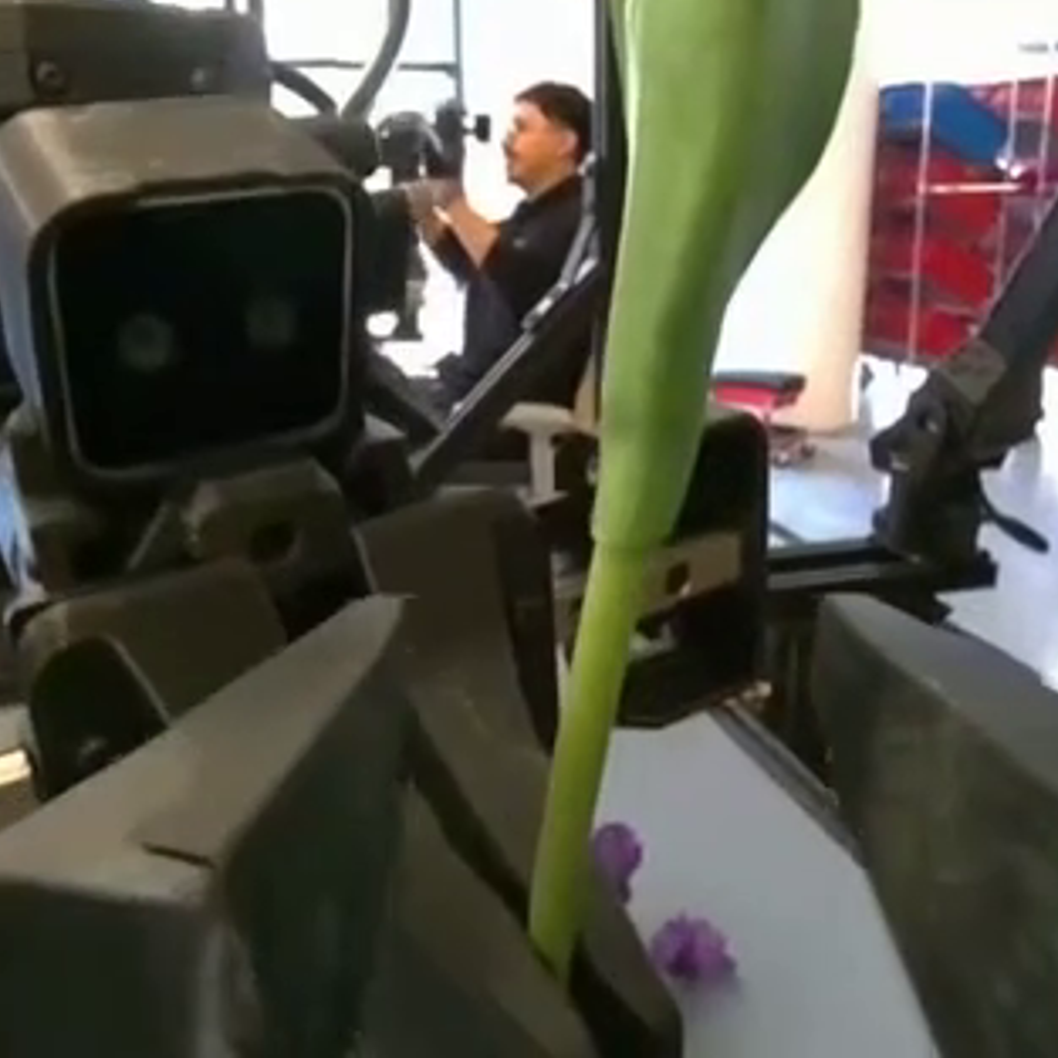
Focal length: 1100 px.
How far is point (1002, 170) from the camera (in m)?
4.507
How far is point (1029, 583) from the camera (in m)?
3.377
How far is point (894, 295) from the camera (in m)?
4.716
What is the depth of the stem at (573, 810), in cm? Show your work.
Real size ≈ 4.2 cm
Opposite edges: (546, 962), (620, 550)
Size in the image = √((620 - 546)² + (962 - 550)²) = 419 px
Distance from the camera = focal length × real size / size in the image = 1100 × 4.2 / 419 = 11.0 cm
